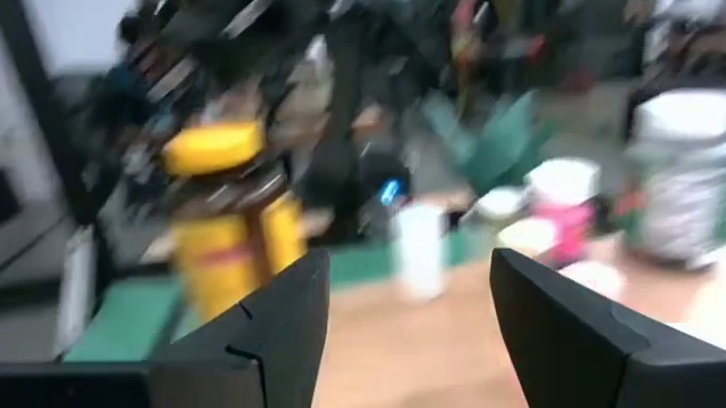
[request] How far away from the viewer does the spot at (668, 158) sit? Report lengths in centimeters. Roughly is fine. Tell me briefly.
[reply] The depth of the spot at (668, 158) is 27 centimeters.
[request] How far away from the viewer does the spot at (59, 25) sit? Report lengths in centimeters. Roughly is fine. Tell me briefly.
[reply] The depth of the spot at (59, 25) is 314 centimeters.
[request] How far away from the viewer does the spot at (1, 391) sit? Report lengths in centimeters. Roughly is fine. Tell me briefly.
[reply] The depth of the spot at (1, 391) is 4 centimeters.
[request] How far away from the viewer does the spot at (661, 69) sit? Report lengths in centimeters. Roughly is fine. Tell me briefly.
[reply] The depth of the spot at (661, 69) is 339 centimeters.
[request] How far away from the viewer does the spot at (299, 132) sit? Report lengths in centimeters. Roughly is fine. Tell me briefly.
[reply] The depth of the spot at (299, 132) is 158 centimeters.
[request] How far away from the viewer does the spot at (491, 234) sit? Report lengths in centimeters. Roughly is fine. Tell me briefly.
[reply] The depth of the spot at (491, 234) is 30 centimeters.
